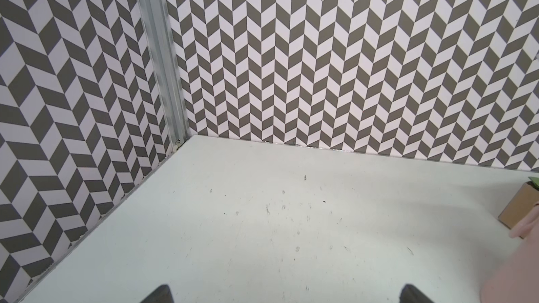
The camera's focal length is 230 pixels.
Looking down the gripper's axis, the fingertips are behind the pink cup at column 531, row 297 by 53 millimetres.
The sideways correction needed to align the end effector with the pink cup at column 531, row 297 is 204 millimetres right.
